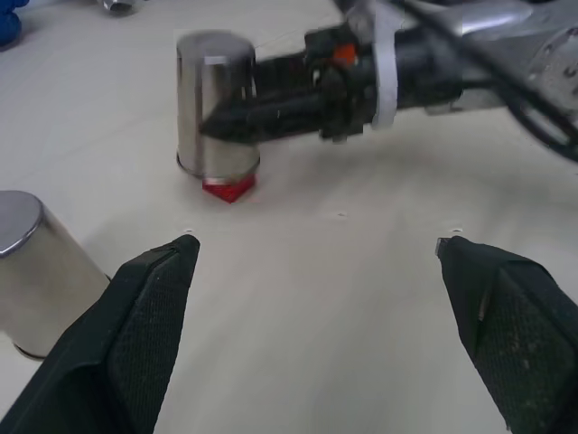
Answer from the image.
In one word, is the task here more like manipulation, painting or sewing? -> Manipulation
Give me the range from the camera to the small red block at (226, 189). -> Roughly 27.1 centimeters
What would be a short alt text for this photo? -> Robot arm with metal cylinder over red block
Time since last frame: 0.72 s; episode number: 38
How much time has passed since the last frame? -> 0.72 s
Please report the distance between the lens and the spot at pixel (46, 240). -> Roughly 16.1 centimeters
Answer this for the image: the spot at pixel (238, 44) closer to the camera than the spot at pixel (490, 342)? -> No
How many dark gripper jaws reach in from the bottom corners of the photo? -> There are two dark gripper jaws.
